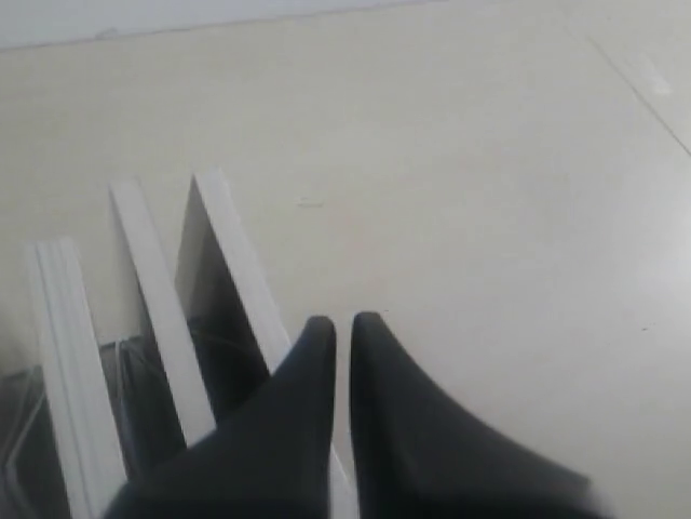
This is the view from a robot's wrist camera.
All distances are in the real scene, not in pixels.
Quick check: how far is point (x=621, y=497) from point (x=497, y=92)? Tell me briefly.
It comes to 40.9 centimeters.
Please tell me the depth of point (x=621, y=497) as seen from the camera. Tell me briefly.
I'd say 39.8 centimeters.
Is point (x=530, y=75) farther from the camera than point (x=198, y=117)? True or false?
true
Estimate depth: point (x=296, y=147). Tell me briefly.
50.1 centimeters, roughly.
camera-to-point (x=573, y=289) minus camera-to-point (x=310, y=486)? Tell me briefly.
That's about 43.0 centimeters.
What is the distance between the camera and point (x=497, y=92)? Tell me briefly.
Approximately 59.9 centimeters.
